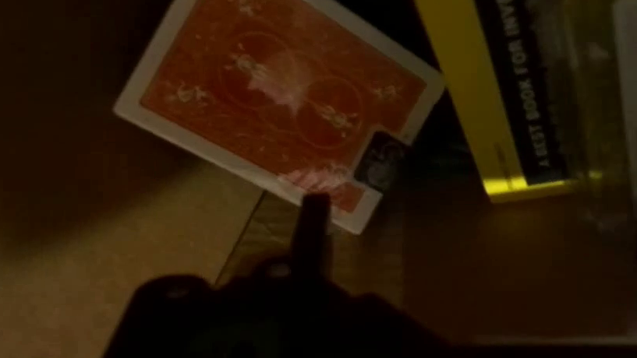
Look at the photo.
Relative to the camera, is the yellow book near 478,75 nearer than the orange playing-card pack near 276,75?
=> yes
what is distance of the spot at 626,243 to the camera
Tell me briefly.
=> Roughly 16.8 centimeters.
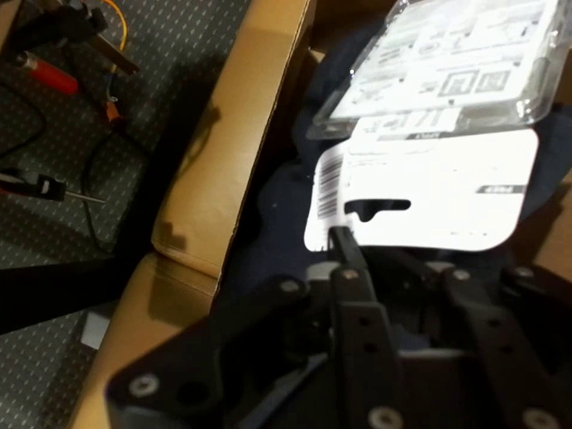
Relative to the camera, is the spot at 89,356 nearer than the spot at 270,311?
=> no
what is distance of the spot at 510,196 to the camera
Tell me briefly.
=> Roughly 14.9 centimeters.
